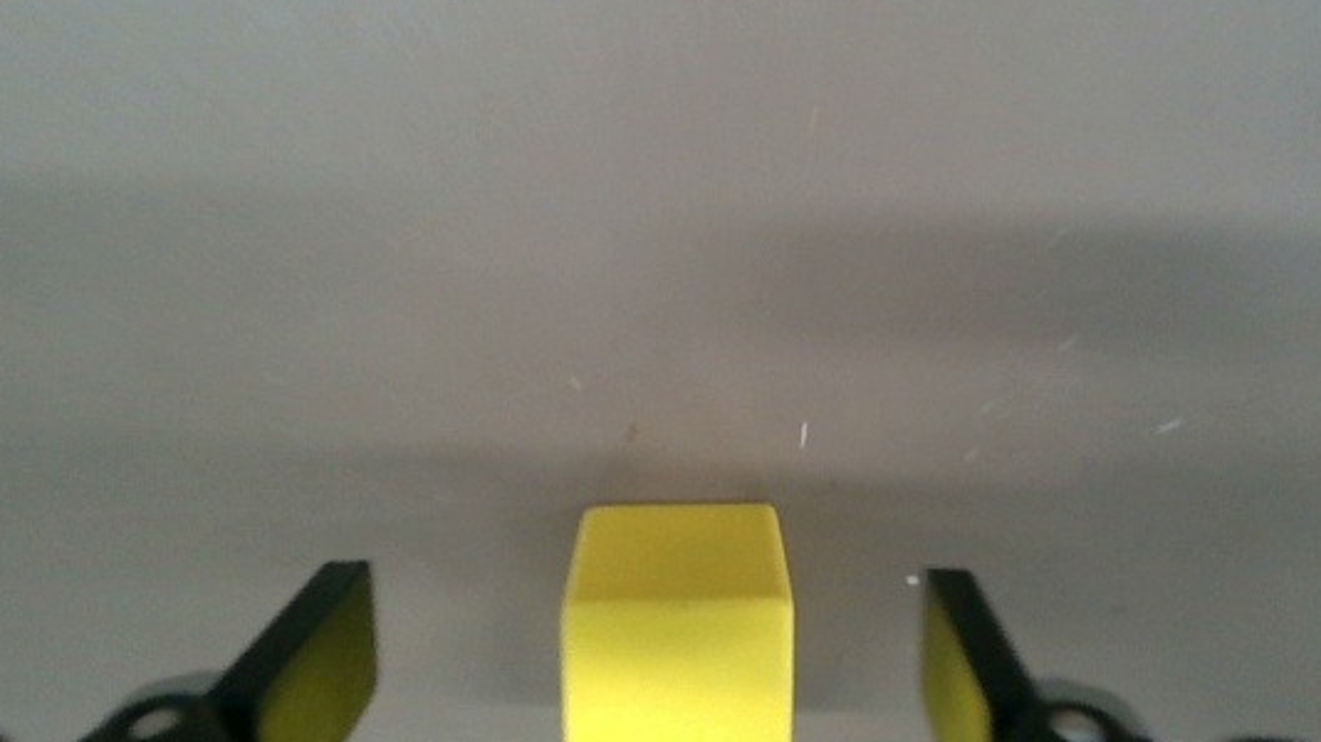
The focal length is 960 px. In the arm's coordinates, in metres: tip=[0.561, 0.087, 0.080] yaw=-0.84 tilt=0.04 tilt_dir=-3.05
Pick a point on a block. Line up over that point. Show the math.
Block: at (679, 651)
Going straight down, the gripper lands at: (682, 436)
Offset right in the picture: about 0.002 m
Offset up in the picture: about -0.028 m
Picture right, in the arm's axes = (cos(yaw), sin(yaw)) = (cos(-0.84), sin(-0.84)) = (0.667, -0.745)
Picture up, in the arm's axes = (-sin(yaw), cos(yaw)) = (0.745, 0.667)
Move = offset right * picture right + offset up * picture up = 0.002 * (0.667, -0.745) + (-0.028) * (0.745, 0.667) = (-0.020, -0.020) m
New position = tip + move = (0.561, 0.087) + (-0.020, -0.020) = (0.541, 0.067) m
Distance to move = sqrt((-0.020)^2 + (-0.020)^2) = 0.028 m
Lined up before the move (within 0.02 m)? 0.028 >= 0.02, so no
